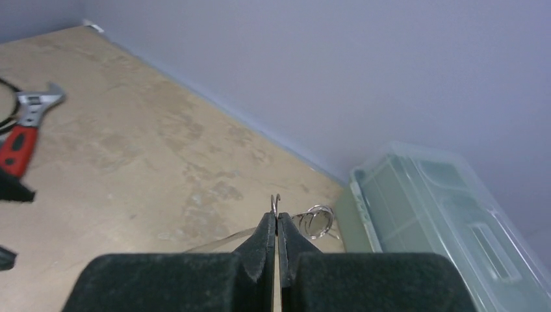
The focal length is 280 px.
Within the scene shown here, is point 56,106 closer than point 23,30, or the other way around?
point 56,106

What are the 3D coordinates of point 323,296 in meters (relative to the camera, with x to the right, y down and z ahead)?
(0.005, 0.015, 0.031)

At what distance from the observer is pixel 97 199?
450 millimetres

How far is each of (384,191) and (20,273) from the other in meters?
0.53

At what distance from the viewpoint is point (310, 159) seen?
70.3 centimetres

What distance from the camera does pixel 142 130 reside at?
57.2 cm

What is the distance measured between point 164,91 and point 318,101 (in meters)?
0.37

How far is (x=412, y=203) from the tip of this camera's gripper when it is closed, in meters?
0.35

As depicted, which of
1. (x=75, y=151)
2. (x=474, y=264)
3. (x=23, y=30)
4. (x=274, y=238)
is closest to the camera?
(x=274, y=238)

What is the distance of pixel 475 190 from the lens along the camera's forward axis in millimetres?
480

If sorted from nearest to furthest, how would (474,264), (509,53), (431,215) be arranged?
(474,264), (431,215), (509,53)

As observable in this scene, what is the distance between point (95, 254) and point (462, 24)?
66.4 cm

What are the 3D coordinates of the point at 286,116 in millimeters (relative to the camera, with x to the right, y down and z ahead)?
(14, -104, 675)

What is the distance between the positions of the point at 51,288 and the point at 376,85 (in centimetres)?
60.9

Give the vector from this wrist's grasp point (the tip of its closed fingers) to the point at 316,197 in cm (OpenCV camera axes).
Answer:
(8.2, 5.8, 47.9)

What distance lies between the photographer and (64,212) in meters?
0.42

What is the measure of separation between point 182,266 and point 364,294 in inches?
0.84

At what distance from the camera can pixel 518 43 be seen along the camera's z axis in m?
0.44

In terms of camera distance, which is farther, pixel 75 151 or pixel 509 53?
pixel 75 151

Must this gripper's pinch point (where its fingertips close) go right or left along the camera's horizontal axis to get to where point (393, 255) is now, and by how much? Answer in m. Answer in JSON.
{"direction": "right", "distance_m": 0.016}

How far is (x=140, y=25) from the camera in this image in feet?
2.28

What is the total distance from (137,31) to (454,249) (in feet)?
2.67

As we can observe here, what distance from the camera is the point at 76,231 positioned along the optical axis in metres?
0.41

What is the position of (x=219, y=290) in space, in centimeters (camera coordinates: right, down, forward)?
(-0.7, 1.5, 3.2)

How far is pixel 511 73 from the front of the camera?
0.46 metres

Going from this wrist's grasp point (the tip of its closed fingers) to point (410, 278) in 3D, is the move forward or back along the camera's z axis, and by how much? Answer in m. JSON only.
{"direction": "back", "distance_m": 0.116}

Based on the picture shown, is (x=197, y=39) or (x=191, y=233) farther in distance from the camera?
(x=197, y=39)
